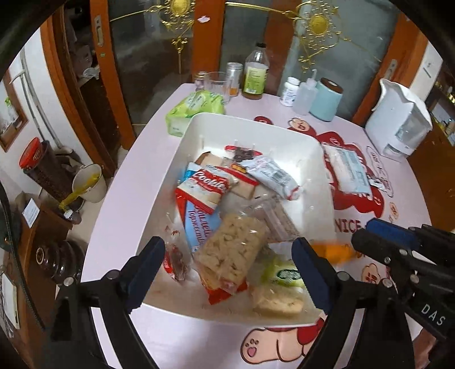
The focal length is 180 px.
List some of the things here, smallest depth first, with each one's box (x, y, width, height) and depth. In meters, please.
- clear packaged snack: [251, 283, 54, 33]; 0.182 m
- clear packaged snack: [195, 213, 74, 80]; 0.191 m
- clear packaged snack: [163, 222, 28, 60]; 0.209 m
- green snack packet: [261, 257, 44, 31]; 0.225 m
- clear packaged snack: [243, 194, 57, 49]; 0.264 m
- white plastic bin: [142, 113, 193, 213]; 0.337 m
- green snack packet: [165, 90, 60, 47]; 0.342 m
- bottle with green label: [242, 43, 28, 57]; 0.410 m
- clear drinking glass: [204, 72, 28, 32]; 0.433 m
- clear pump bottle: [292, 69, 26, 47]; 0.434 m
- light blue jar: [309, 77, 34, 45]; 0.461 m
- white pill bottle: [279, 77, 22, 30]; 0.491 m
- white plastic bin: [72, 164, 35, 39]; 0.964 m

